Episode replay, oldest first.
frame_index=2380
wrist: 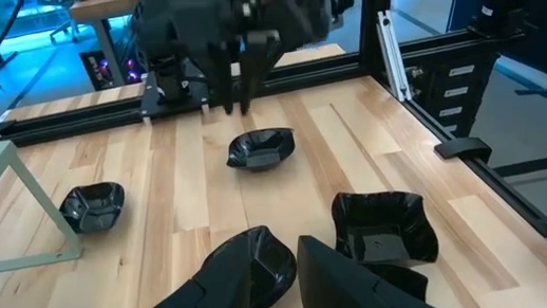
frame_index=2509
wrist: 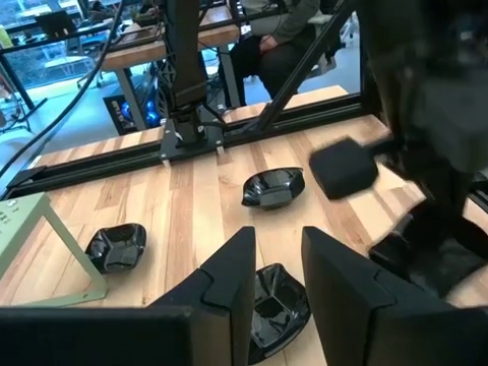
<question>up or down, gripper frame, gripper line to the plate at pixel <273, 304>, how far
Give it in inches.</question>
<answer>down by 6.5 in</answer>
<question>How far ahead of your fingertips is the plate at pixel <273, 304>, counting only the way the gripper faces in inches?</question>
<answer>6.7 in</answer>
